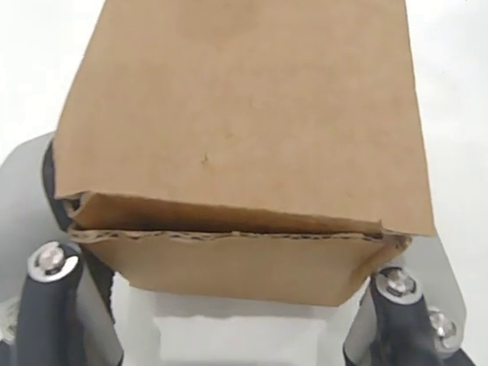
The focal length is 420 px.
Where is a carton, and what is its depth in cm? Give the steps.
Position in the image: (248, 100)
Endpoints: (60, 117), (423, 141)
Apparent size = √((423 - 60)² + (141 - 117)²) = 364 px
Real size ≈ 8.2 cm
Distance from the camera = focal length · real size / apparent size = 420 · 8.2 / 364 = 9.5 cm
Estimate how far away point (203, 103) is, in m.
0.097
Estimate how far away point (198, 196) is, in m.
0.085
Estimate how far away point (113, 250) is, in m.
0.097
